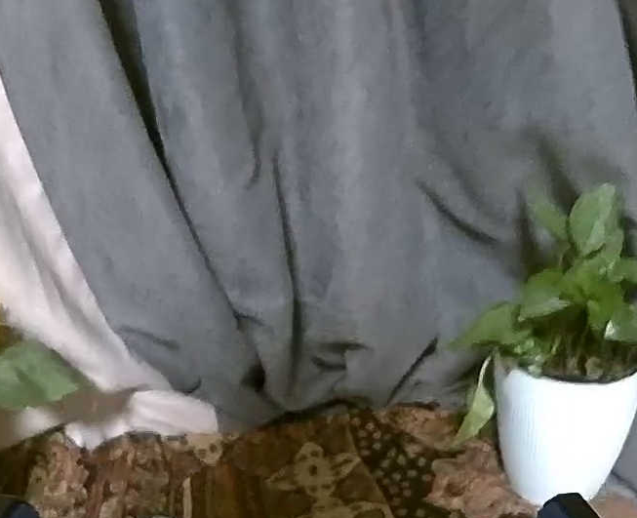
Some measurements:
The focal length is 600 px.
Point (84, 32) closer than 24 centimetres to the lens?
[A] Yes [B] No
[B] No
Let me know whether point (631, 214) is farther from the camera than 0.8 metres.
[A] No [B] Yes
[A] No
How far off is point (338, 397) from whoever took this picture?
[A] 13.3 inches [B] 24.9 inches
[B] 24.9 inches
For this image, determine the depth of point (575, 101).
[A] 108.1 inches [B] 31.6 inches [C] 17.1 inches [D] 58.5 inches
[C] 17.1 inches
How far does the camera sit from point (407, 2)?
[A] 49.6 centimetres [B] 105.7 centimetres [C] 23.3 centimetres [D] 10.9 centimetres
[A] 49.6 centimetres
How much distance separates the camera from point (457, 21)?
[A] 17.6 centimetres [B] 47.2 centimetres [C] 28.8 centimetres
[B] 47.2 centimetres
